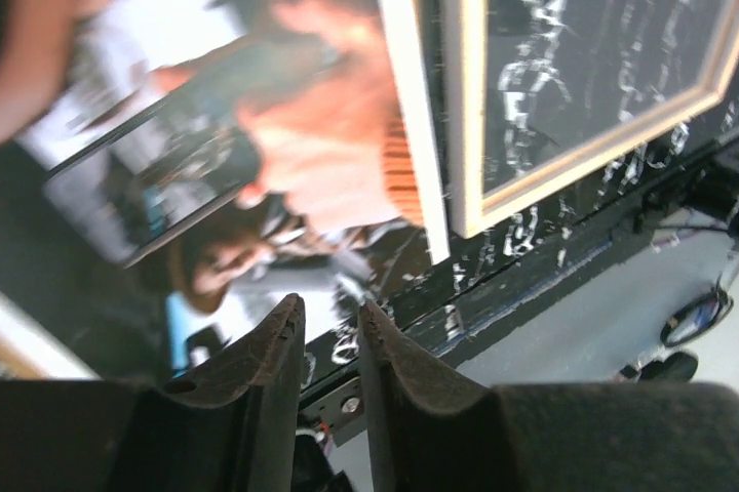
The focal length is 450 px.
> I want to know how far the pane at pixel (x=590, y=58) is from the camera.
[a] 102 millimeters [b] 192 millimeters [c] 363 millimeters [d] 686 millimeters
[c]
> Identify whether the pane at pixel (x=590, y=58) is left or right of the gripper in the image.
[a] left [b] right
[b]
